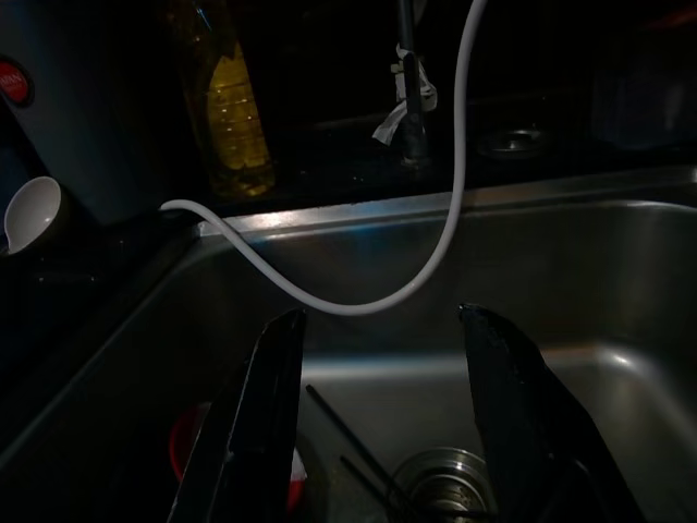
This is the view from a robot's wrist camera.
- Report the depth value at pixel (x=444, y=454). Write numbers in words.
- forty-four centimetres
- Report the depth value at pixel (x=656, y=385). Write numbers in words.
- forty-four centimetres
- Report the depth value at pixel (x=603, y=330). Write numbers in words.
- forty-seven centimetres
